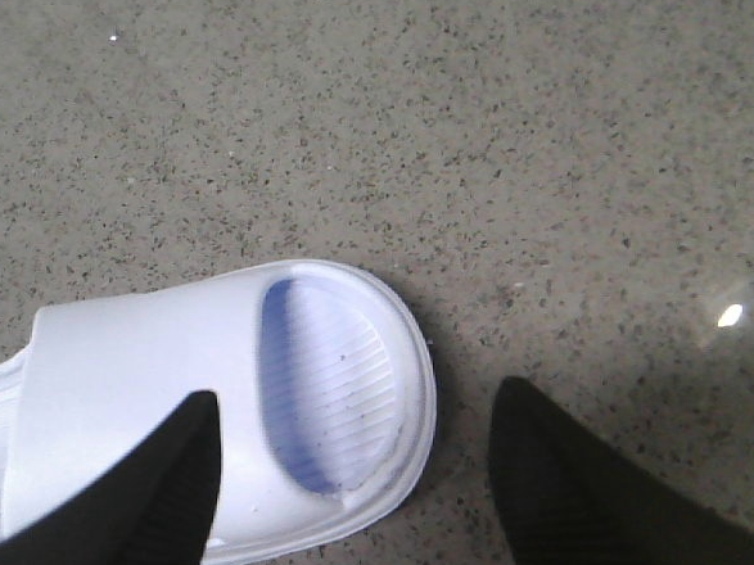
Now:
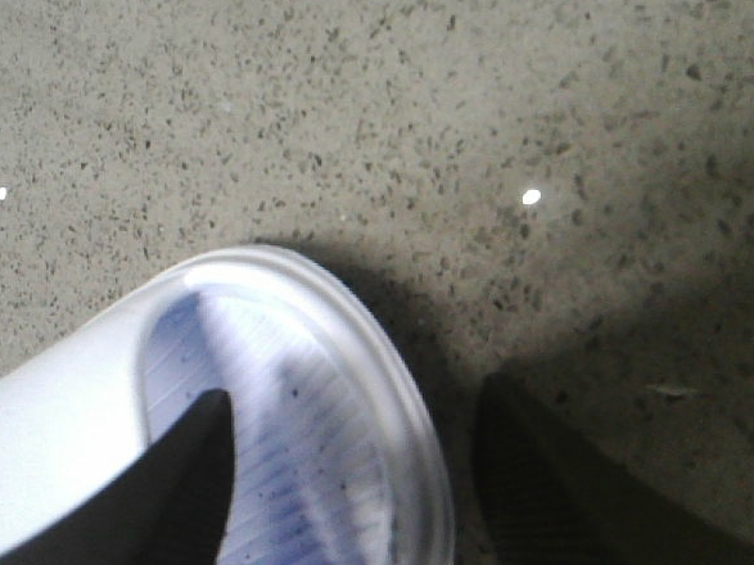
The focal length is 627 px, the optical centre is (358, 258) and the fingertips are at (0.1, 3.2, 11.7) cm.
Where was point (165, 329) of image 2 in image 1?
[271, 294]
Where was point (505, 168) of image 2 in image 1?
[507, 264]
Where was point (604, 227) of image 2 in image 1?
[556, 312]
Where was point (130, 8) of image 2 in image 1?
[280, 92]
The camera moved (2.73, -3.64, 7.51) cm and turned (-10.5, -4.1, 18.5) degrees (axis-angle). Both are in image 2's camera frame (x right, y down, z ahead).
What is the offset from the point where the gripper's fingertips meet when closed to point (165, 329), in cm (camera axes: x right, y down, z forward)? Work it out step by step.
Match in image 1: (271, 294)
Lens distortion: small
Without the rotation = (271, 294) rotated by (10.5, 4.1, -18.5) degrees = (313, 199)
Shift in x = 313 - 165 = 148 px
Pixels from centre = 313 - 358 = -45 px
Depth = (focal length · move right - pixels from centre · move ahead) / shift = (627 · 2.73 - (-45) · 7.51) / 148 = (1711.71 - (-337.95)) / 148 = 2049.66 / 148 = 13.8 cm
Right of the camera = (x - centre x) · depth / focal length = (165 - 358) · 13.8 / 627 = -4.2 cm
Down from the camera = (y - centre y) · depth / focal length = (329 - 258) · 13.8 / 627 = 1.6 cm
From the fingertips = (right, down, depth) - fingertips = (-4.2, 1.6, 13.8) - (0.1, 3.2, 11.7) = (-4.3, -1.6, 2.1) cm
Between the fingers? no
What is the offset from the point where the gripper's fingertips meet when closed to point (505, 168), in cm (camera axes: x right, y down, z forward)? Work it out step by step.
Match in image 1: (507, 264)
Lens distortion: small
Without the rotation = (507, 264) rotated by (10.5, 4.1, -18.5) degrees = (534, 91)
Shift in y = 91 - 168 = -77 px
Pixels from centre = 91 - 258 = -167 px
Depth = (focal length · move down - pixels from centre · move ahead) / shift = (627 · (-3.64) - (-167) · 7.51) / (-77) = (-2282.28 - (-1254.17)) / (-77) = -1028.11 / (-77) = 13.4 cm
Right of the camera = (x - centre x) · depth / focal length = (505 - 358) · 13.4 / 627 = 3.1 cm
Down from the camera = (y - centre y) · depth / focal length = (168 - 258) · 13.4 / 627 = -1.9 cm
From the fingertips = (right, down, depth) - fingertips = (3.1, -1.9, 13.4) - (0.1, 3.2, 11.7) = (3.0, -5.1, 1.7) cm
Between the fingers? no
